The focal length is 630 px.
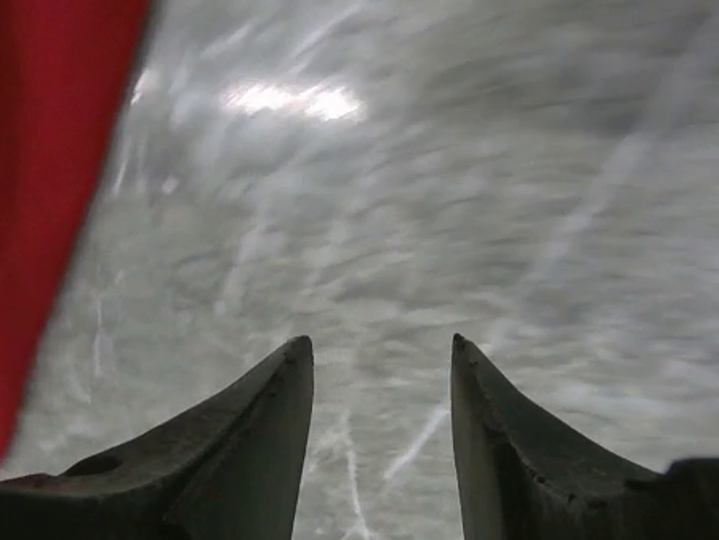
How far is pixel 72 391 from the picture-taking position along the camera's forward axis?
31.4 centimetres

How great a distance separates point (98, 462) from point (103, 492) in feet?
0.074

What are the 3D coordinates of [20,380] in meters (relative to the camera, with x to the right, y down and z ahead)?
(-0.163, 0.053, 0.312)

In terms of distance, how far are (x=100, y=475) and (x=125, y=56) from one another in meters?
0.175

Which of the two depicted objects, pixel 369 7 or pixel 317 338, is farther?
pixel 317 338

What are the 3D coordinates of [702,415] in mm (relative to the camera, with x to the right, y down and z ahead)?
(147, 63, 259)

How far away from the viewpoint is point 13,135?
0.233 meters

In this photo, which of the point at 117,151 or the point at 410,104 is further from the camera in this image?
the point at 117,151

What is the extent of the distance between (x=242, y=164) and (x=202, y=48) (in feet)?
0.136

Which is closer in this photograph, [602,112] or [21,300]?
[602,112]

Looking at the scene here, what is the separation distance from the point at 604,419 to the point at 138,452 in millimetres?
233

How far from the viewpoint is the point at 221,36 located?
0.681ft

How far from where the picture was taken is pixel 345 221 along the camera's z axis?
0.237m

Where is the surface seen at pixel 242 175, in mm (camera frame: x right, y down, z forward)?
(-42, -35, 234)

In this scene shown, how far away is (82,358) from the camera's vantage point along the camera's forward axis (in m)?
0.300

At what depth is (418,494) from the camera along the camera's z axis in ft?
1.037

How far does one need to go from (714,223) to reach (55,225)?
0.248 metres

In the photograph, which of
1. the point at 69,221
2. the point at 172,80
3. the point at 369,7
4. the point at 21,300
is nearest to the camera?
the point at 369,7

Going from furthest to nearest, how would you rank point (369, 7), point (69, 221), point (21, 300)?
point (21, 300), point (69, 221), point (369, 7)

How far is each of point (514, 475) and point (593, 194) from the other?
0.164m

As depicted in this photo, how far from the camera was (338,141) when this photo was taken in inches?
8.68

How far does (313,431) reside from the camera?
30.3 centimetres

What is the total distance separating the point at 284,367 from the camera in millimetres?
124
